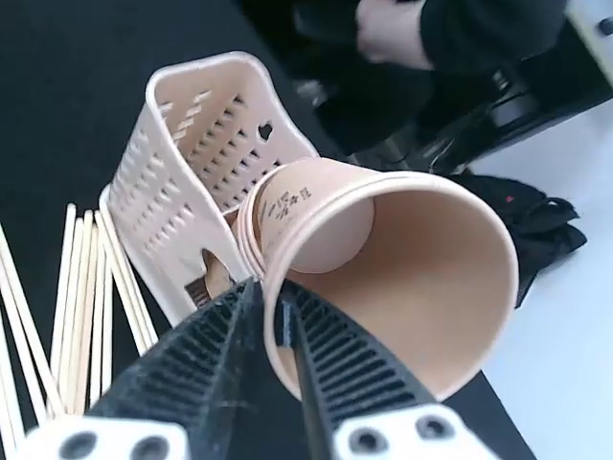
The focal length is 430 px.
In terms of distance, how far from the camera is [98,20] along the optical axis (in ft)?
1.195

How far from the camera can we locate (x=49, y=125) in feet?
1.062

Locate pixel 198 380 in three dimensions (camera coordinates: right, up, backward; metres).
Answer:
(-0.021, -0.033, -0.091)

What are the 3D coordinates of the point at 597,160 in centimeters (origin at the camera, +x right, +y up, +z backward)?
(74.5, 16.0, -109.8)

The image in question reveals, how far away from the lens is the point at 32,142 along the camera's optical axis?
1.032ft

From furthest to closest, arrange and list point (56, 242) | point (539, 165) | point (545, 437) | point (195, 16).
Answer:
point (539, 165) → point (545, 437) → point (195, 16) → point (56, 242)

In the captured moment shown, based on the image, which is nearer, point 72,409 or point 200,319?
point 200,319

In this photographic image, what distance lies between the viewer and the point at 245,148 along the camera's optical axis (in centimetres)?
29.3

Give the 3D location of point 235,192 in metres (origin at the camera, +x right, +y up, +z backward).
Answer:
(-0.049, 0.024, -0.320)

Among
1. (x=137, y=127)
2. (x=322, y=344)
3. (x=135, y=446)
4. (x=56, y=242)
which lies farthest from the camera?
(x=56, y=242)

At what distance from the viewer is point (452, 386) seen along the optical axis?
146 mm

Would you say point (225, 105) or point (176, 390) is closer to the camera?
point (176, 390)

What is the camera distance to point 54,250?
30.3 centimetres

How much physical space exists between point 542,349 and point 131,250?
2.576ft

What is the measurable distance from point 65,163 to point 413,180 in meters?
0.288

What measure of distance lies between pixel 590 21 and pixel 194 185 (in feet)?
4.520

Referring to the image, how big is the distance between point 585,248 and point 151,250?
0.948 meters

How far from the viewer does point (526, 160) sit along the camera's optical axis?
1280 mm

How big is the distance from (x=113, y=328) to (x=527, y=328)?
808 millimetres

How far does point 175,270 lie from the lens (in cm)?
28.9

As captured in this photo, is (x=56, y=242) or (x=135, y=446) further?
(x=56, y=242)

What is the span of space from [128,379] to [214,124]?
0.232 meters

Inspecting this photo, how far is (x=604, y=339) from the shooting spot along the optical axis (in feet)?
2.502
